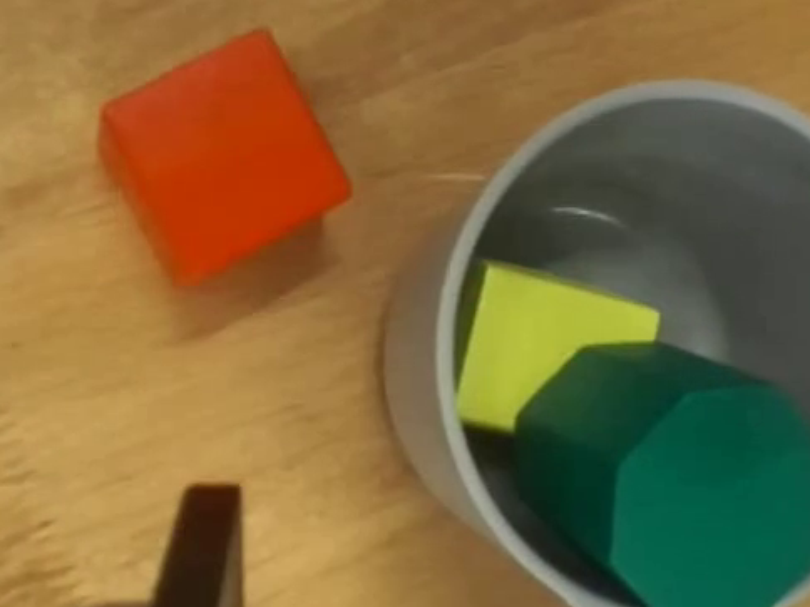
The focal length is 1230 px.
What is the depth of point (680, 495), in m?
0.18
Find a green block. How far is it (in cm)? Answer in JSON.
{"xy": [678, 482], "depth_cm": 17.8}
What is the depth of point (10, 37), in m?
0.23
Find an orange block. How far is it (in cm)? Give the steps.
Location: (218, 151)
Opposite edges: (131, 203), (309, 109)
Size in the image = √((309 − 131)² + (203 − 109)²) = 201 px
Real size ≈ 3.4 cm
Depth = focal length × real size ÷ size in the image = 1230 × 3.4 ÷ 201 = 20.8 cm
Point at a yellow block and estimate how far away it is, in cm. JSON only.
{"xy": [544, 315], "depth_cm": 21.4}
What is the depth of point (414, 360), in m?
0.20
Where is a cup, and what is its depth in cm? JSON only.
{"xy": [686, 198], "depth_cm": 23.1}
